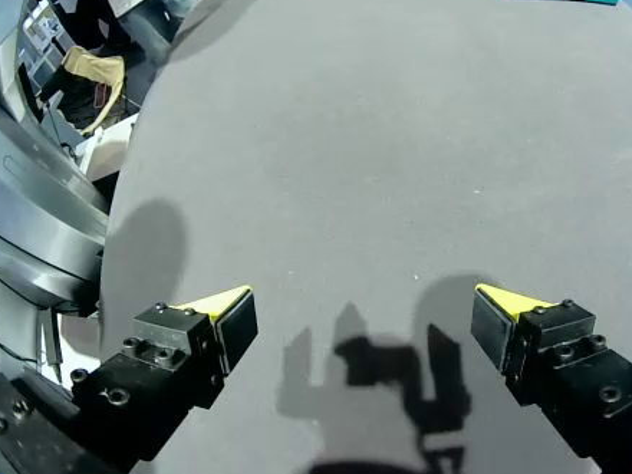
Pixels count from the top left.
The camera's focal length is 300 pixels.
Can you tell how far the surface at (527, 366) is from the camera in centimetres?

6.8 cm from the camera.

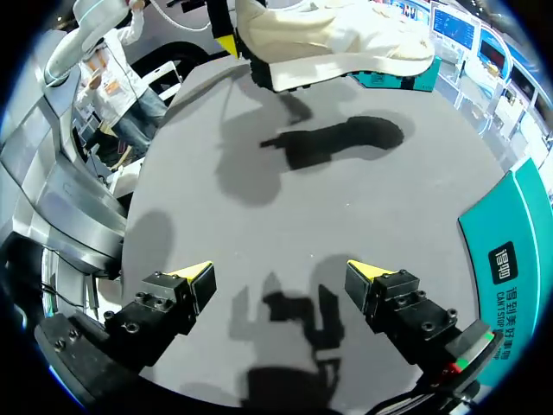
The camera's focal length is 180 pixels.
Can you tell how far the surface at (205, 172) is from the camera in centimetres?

31.2 cm from the camera.

